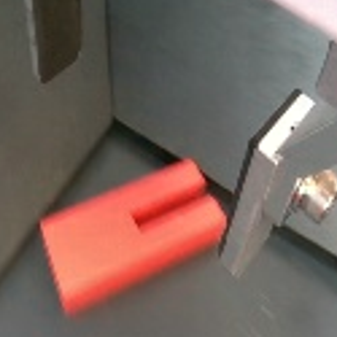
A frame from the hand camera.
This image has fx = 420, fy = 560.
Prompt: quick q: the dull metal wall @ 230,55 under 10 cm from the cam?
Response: nope

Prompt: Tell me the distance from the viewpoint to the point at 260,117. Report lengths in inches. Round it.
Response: 11 in

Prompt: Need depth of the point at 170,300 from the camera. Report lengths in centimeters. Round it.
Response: 24 cm

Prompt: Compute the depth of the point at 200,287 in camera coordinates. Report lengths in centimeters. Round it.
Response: 24 cm

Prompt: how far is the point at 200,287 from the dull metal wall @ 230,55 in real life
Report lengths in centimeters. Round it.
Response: 11 cm

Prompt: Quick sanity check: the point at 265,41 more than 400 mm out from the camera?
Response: nope

